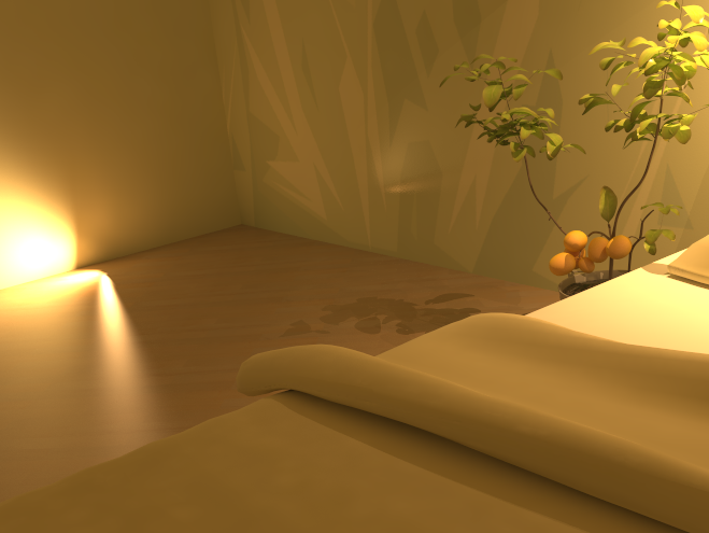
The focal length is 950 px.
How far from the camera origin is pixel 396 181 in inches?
147

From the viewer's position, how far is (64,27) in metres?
4.07

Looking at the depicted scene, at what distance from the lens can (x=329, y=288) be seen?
140 inches

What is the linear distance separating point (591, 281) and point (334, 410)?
128 cm

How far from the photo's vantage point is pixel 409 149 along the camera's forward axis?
11.9 feet

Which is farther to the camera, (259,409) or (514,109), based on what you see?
(514,109)

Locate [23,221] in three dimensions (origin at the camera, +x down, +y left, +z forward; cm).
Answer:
(-20, 143, 408)

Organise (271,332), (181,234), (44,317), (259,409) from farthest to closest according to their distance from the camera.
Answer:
1. (181,234)
2. (44,317)
3. (271,332)
4. (259,409)

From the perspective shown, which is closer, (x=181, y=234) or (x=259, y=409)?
(x=259, y=409)

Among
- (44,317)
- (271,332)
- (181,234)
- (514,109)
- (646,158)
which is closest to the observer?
(514,109)

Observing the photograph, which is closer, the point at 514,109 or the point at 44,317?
the point at 514,109

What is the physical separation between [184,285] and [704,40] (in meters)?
2.37

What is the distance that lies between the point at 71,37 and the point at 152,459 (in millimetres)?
3155

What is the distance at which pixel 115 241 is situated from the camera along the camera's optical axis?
4.36 metres

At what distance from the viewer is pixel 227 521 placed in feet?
3.86

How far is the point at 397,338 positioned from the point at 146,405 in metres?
0.79

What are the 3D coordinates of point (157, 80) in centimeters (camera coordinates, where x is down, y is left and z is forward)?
(-86, 91, 437)

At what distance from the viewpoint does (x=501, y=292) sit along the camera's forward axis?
3279mm

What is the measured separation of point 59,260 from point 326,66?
147 cm

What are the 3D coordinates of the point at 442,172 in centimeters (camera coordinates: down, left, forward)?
(-34, -32, 351)

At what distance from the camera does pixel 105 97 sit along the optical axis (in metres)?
4.23

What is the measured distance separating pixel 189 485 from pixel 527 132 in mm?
1512

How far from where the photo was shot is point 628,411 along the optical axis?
4.46ft
